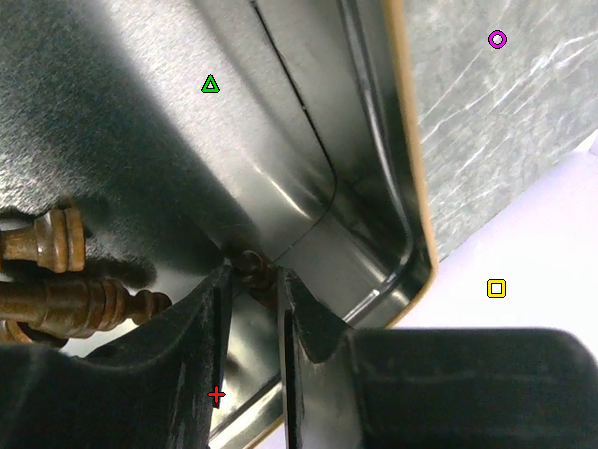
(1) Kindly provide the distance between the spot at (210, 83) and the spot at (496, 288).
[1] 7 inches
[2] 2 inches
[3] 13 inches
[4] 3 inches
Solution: 3
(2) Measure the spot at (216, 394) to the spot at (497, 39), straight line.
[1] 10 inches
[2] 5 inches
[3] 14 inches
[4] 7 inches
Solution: 4
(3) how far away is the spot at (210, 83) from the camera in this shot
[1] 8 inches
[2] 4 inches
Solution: 2
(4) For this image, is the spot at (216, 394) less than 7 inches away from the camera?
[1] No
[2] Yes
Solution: 2
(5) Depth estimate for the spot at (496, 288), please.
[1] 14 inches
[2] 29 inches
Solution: 1
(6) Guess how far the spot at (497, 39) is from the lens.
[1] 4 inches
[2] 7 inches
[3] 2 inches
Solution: 2
